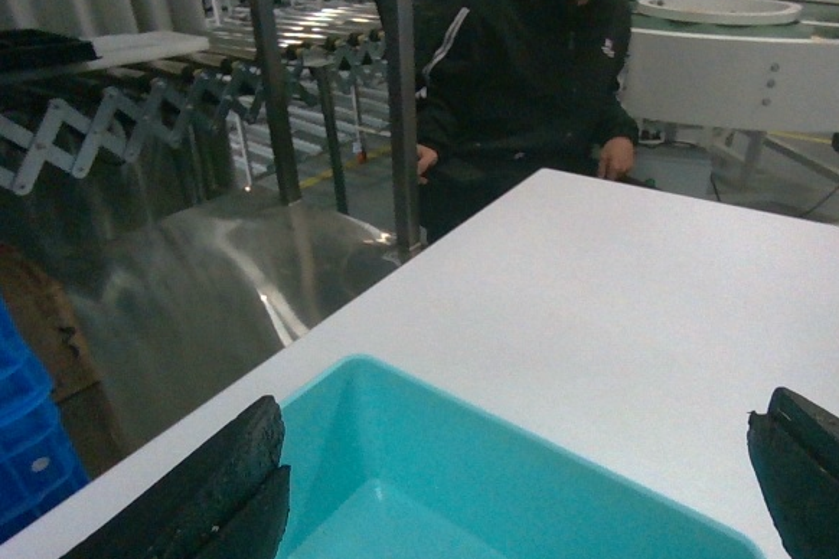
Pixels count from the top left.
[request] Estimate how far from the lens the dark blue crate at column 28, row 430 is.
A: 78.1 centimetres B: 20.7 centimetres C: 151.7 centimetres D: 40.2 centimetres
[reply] D
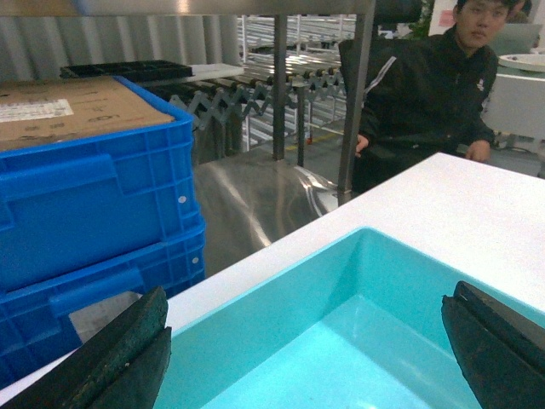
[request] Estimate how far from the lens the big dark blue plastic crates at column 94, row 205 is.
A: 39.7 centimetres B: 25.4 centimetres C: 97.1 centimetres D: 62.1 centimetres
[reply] A
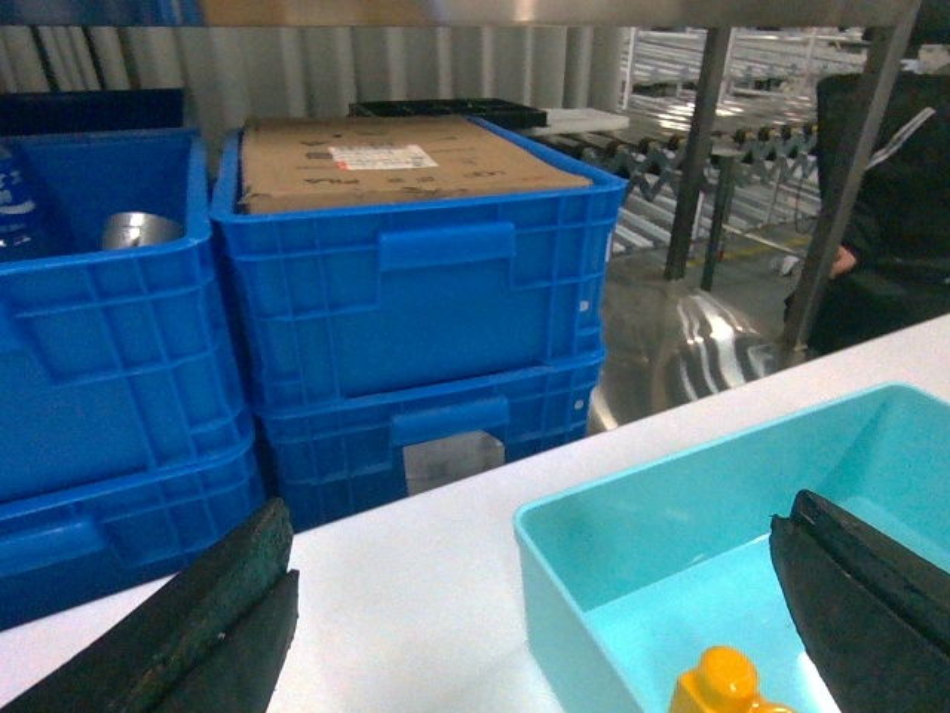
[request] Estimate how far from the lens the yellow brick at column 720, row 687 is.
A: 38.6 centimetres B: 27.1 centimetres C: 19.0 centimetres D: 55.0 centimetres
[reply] B
